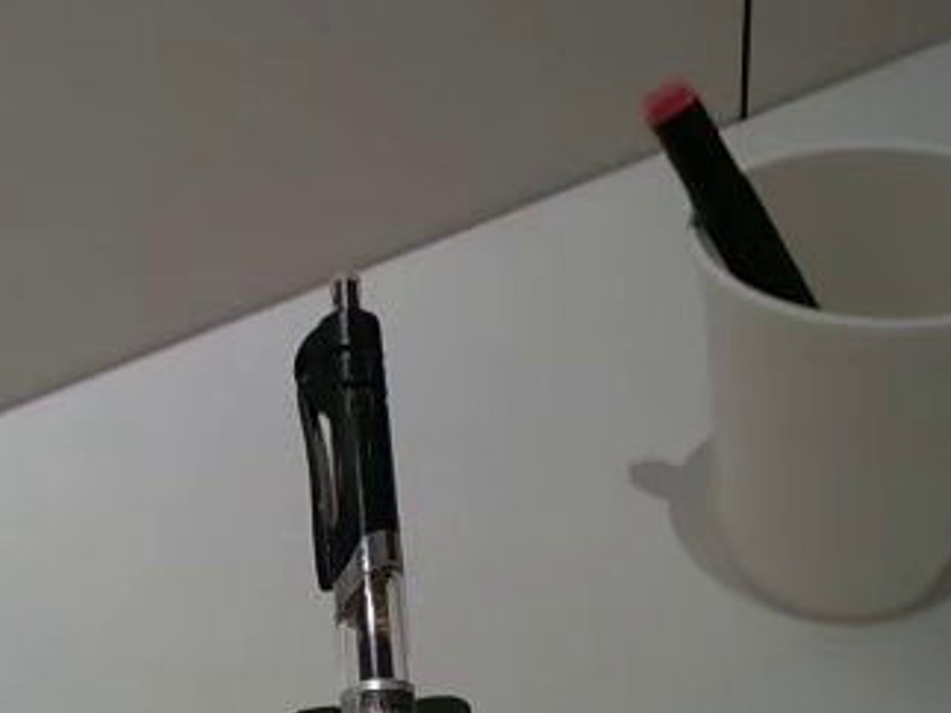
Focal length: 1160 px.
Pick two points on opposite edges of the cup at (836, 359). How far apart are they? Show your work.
Actual size ≈ 12.7 cm
Opposite edges: (748, 576), (923, 148)
Size in the image = √((923 - 748)² + (576 - 148)²) = 462 px
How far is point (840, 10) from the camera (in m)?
0.573
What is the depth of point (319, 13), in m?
0.450
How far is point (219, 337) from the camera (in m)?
0.486
